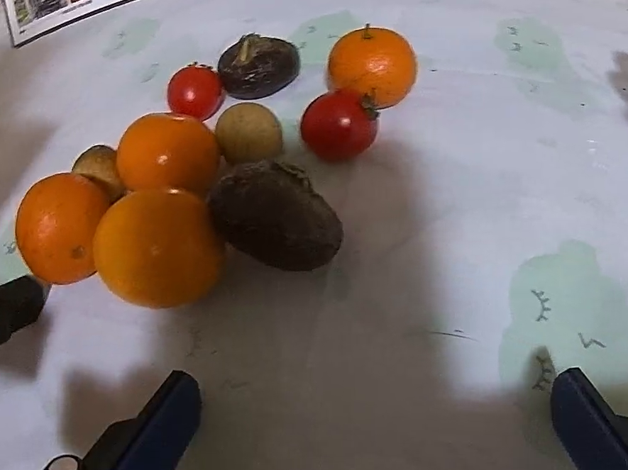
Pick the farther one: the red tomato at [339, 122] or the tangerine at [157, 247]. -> The red tomato is farther.
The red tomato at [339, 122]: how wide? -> It's about 28 mm across.
